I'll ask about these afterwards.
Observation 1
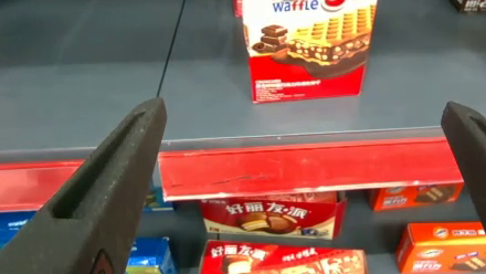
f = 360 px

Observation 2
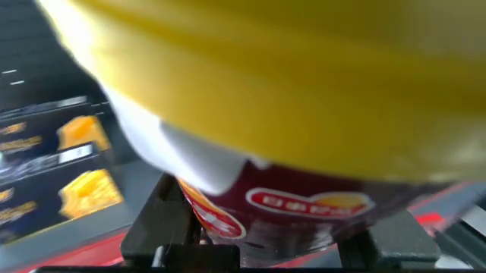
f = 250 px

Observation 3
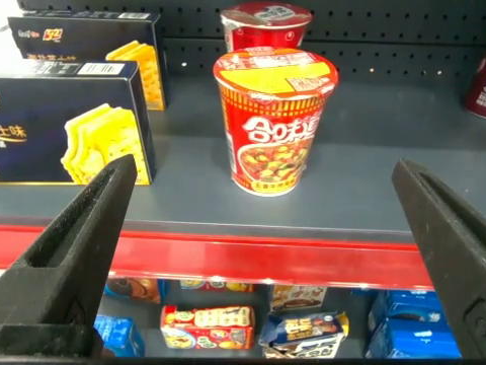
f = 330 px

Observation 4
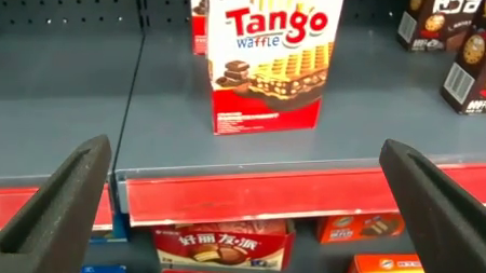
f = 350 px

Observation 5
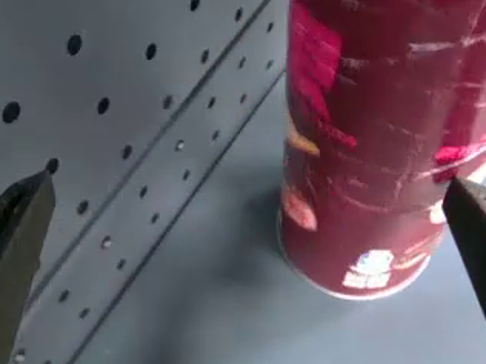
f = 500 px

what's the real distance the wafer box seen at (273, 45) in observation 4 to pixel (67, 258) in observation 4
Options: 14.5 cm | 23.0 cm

23.0 cm

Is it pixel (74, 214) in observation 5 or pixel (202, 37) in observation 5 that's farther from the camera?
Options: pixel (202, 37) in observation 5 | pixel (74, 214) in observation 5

pixel (202, 37) in observation 5

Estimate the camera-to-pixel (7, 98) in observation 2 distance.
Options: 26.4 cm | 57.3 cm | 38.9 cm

38.9 cm

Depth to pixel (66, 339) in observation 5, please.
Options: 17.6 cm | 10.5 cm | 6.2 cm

17.6 cm

